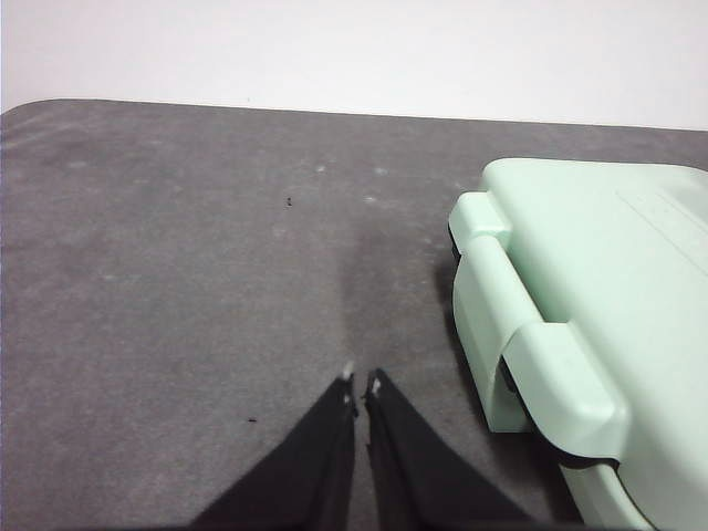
Depth to pixel (676, 510), please. Use millimetres. Format: JSON
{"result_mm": 151}

Is distance camera to pixel (666, 214) smaller than 500 millimeters? Format: JSON
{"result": true}

Say the depth of pixel (328, 439). Use millimetres. Format: JSON
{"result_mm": 87}

What's the camera's distance to pixel (465, 258), in millimetres? Format: JSON
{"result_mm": 279}

Give the depth of pixel (684, 125) relative to the camera. Use millimetres. Format: JSON
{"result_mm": 733}

Is pixel (491, 289) in front of pixel (393, 489), as seen from the camera? Format: JSON
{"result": false}

